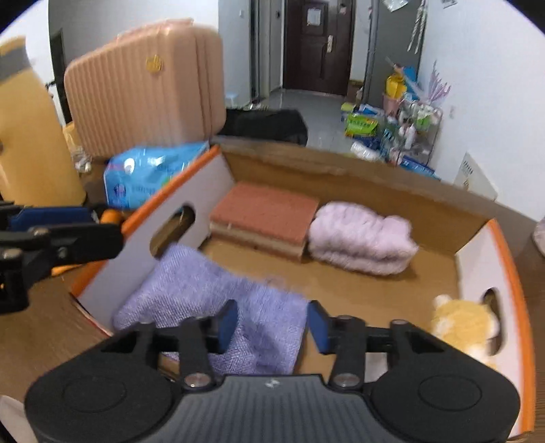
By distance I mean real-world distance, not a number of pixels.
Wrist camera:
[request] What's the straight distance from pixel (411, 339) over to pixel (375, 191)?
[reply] 7.8 in
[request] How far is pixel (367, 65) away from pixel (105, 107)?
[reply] I'd say 108.3 in.
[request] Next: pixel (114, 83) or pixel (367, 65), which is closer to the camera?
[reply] The closer one is pixel (114, 83).
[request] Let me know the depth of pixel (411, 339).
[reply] It's 2.9 in away.
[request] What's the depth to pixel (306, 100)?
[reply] 137.0 in from the camera.
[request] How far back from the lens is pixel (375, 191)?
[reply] Maybe 9.6 in.
